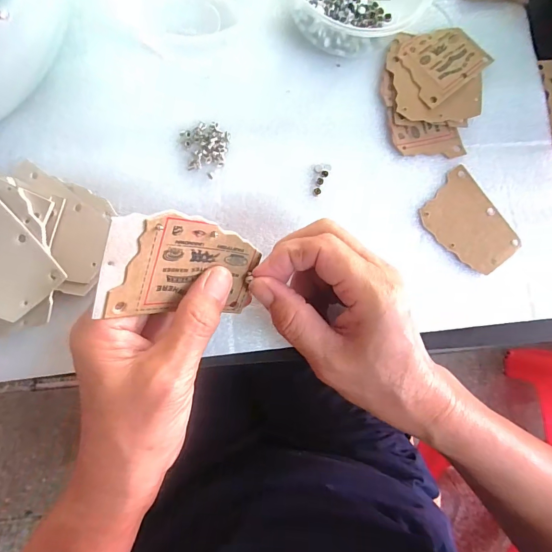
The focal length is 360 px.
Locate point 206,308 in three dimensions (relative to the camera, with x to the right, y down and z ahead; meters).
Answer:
(-0.036, 0.017, 0.185)

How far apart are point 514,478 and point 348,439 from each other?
0.634 feet

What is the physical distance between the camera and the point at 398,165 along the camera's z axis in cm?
28.0

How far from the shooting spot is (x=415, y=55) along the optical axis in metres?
0.29

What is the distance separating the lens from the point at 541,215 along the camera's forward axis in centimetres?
28.8

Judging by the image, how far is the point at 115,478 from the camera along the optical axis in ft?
0.55

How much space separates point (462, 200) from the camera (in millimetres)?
280

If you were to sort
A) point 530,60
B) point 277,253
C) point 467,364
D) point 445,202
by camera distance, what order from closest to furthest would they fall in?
point 277,253 < point 445,202 < point 530,60 < point 467,364

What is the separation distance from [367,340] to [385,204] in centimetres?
13.0

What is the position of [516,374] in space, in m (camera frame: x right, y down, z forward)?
(0.680, 0.279, 1.032)

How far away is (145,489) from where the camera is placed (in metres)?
0.18

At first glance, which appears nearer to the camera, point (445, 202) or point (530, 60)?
point (445, 202)

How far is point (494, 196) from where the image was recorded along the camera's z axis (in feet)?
0.94

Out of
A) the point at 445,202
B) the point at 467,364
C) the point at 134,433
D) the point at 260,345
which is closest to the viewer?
the point at 134,433

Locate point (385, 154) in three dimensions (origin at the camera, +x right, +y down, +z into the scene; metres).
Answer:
(0.084, -0.094, 0.280)

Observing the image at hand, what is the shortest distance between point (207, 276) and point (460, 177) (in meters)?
0.22

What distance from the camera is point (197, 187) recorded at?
261mm

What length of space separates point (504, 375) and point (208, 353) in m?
1.09

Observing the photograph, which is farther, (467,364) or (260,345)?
(467,364)

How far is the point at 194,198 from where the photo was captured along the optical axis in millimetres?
261

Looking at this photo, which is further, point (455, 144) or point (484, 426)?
point (455, 144)

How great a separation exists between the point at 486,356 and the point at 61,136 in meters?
1.15

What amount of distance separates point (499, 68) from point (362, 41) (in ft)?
0.39
